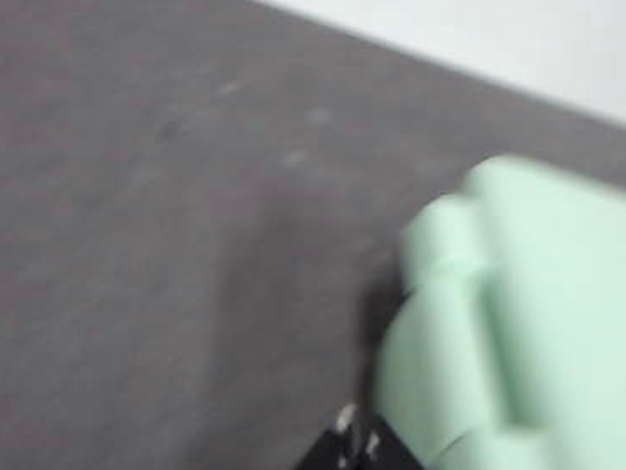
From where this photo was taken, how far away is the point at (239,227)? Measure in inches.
16.1
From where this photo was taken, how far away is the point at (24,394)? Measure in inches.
11.1
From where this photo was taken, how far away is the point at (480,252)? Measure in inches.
11.8
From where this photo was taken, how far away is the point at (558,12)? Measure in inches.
27.5
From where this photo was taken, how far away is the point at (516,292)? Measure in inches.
10.8
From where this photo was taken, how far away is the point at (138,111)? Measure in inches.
18.7
